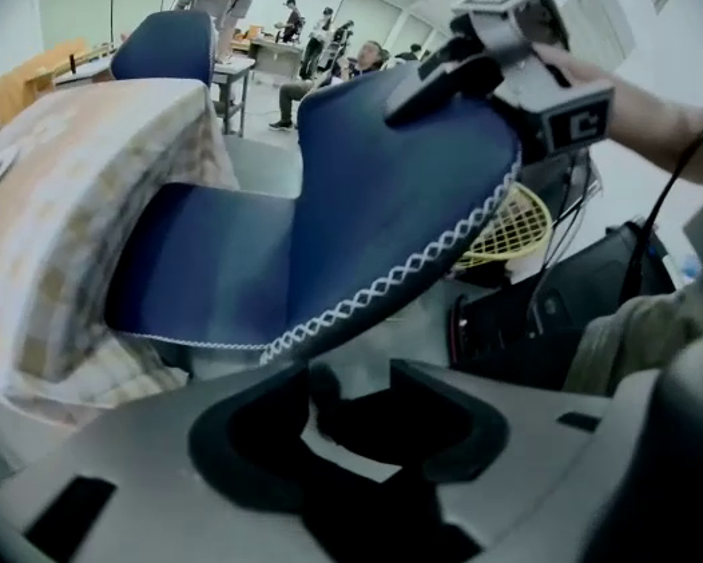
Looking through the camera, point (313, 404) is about 69.0cm away.
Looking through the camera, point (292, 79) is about 232.6cm away.
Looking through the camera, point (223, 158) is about 45.6cm away.
